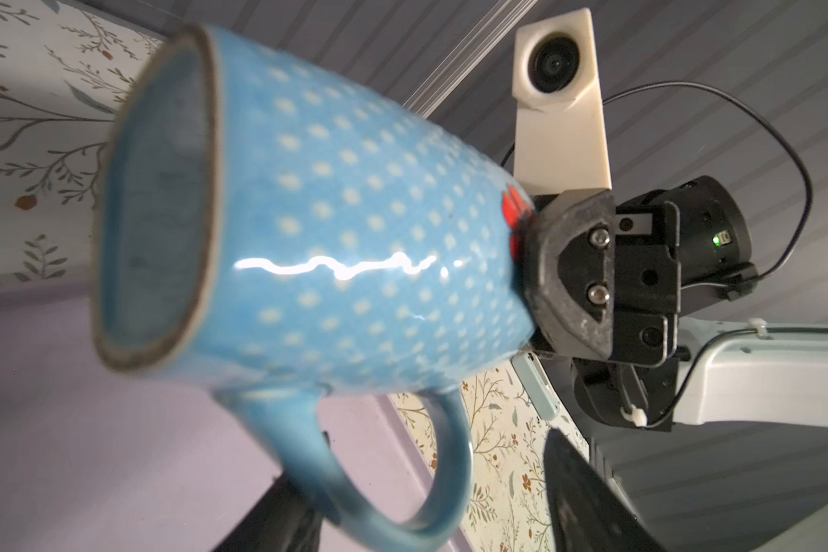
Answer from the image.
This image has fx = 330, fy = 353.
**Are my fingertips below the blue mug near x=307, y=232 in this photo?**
Yes.

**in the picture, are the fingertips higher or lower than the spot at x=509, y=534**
Higher.

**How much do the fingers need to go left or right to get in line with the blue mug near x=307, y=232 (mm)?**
Left: 18 millimeters.

